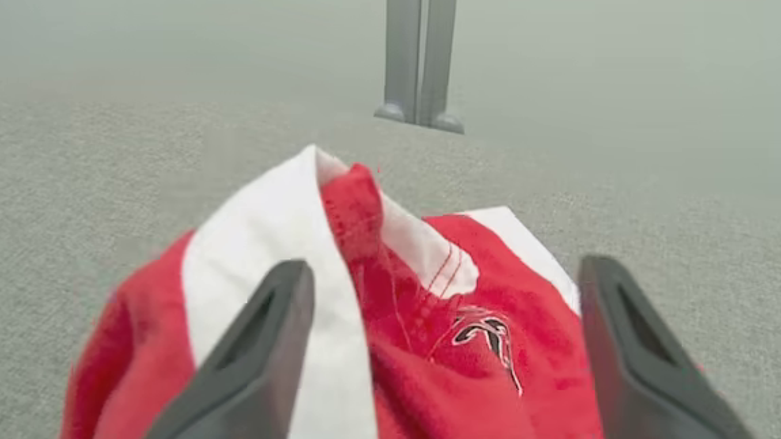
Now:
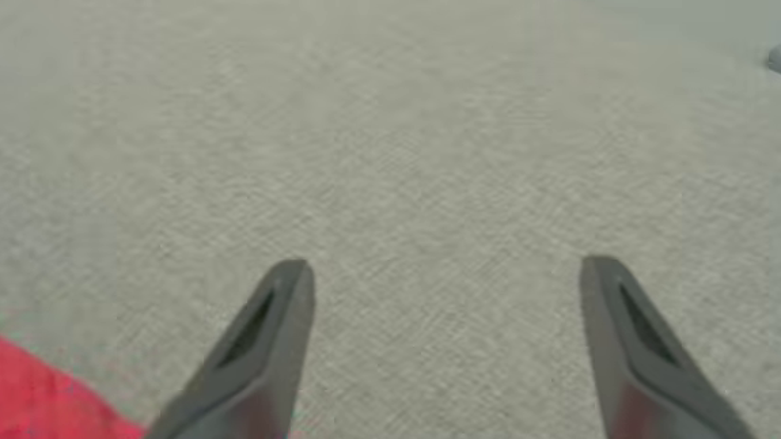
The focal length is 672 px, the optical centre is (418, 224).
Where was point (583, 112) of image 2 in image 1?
[159, 133]
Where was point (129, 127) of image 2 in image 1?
out of view
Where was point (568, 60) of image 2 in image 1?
[155, 106]
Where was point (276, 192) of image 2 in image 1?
out of view
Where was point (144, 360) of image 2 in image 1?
out of view
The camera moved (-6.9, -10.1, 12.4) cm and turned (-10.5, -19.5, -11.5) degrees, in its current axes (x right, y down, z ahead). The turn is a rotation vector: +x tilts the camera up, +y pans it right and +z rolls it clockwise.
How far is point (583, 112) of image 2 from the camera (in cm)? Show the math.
Match in image 1: (159, 133)
Lens distortion: small
Without the rotation = (159, 133) rotated by (10.5, 19.5, 11.5) degrees = (427, -14)
Shift in x = 427 - 583 = -156 px
Pixels from centre = 427 - 418 = 9 px
Depth = (focal length * move right - pixels from centre * move ahead) / shift = (672 * (-6.9) - 9 * 12.4) / (-156) = (-4636.8 - 111.6) / (-156) = -4748.4 / (-156) = 30.4 cm
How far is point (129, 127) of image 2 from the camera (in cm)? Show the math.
Match in image 1: out of view, so can't triangulate
Depth ≈ 28.9 cm
